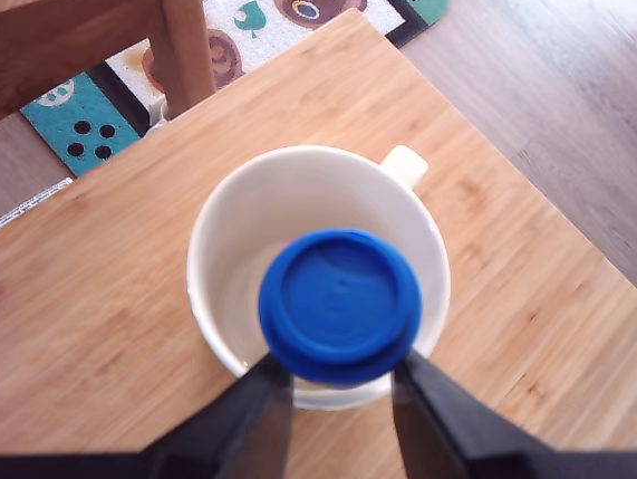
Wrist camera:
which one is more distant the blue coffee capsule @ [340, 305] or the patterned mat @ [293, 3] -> That would be the patterned mat.
